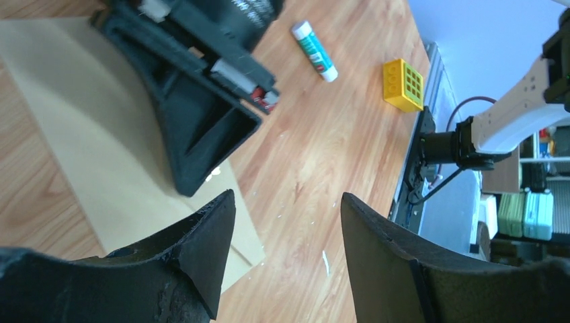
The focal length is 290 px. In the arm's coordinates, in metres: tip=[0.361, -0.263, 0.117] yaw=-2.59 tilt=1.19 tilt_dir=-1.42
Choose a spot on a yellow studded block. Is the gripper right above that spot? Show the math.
Yellow studded block: at (402, 77)
Going straight down, the gripper lands at: (191, 199)
Gap right in the picture: about 0.335 m
Gap up in the picture: about 0.200 m
Picture right, in the arm's axes = (cos(yaw), sin(yaw)) = (cos(-2.59), sin(-2.59)) = (-0.852, -0.524)
Picture up, in the arm's axes = (-sin(yaw), cos(yaw)) = (0.524, -0.852)
Move = gap right * picture right + gap up * picture up = 0.335 * (-0.852, -0.524) + 0.200 * (0.524, -0.852) = (-0.181, -0.346) m
New position = tip + move = (0.361, -0.263) + (-0.181, -0.346) = (0.180, -0.609) m
Length of the move = sqrt((-0.181)^2 + (-0.346)^2) = 0.390 m
Lined up (within 0.02 m)? 0.390 >= 0.02, so no
